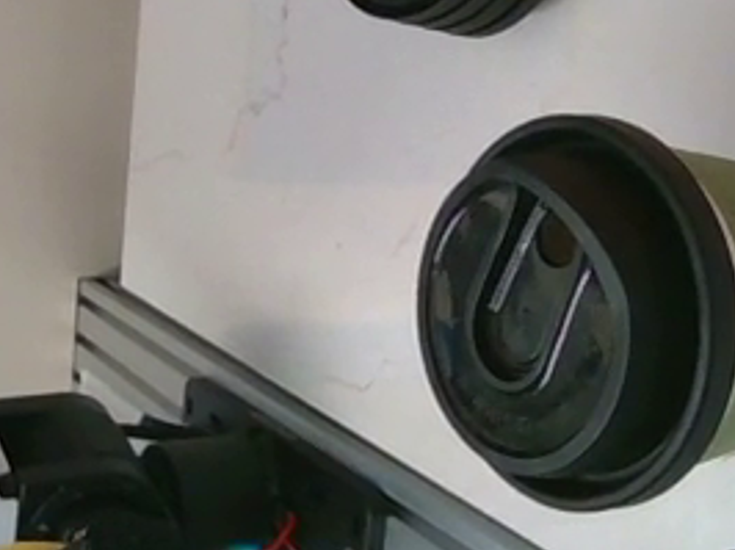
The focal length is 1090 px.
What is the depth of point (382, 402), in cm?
49.5
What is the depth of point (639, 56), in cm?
36.9
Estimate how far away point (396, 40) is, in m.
0.485
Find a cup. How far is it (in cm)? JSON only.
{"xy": [645, 310], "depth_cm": 21.2}
